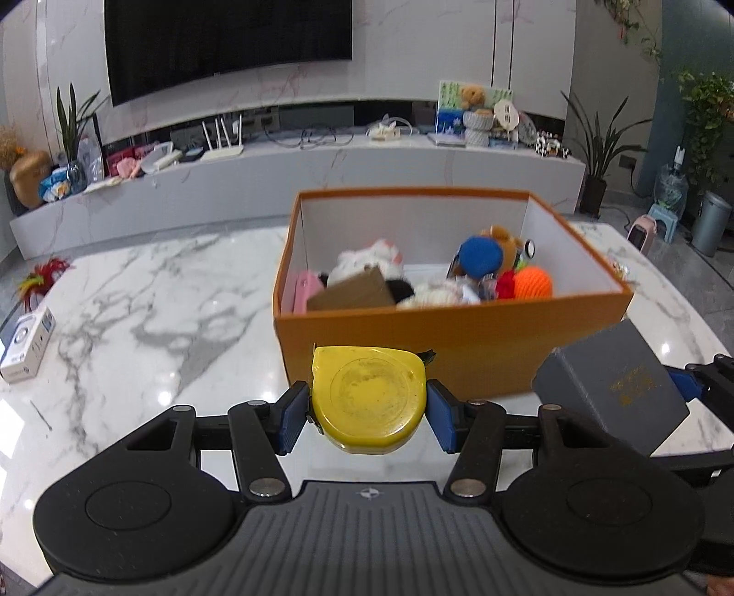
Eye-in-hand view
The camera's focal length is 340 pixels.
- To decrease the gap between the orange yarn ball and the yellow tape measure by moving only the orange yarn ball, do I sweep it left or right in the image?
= left
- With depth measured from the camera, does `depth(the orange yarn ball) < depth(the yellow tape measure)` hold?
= no
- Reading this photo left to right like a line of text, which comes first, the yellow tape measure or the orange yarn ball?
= the yellow tape measure
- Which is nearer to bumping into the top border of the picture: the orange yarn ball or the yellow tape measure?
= the orange yarn ball
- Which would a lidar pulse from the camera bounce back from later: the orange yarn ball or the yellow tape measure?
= the orange yarn ball
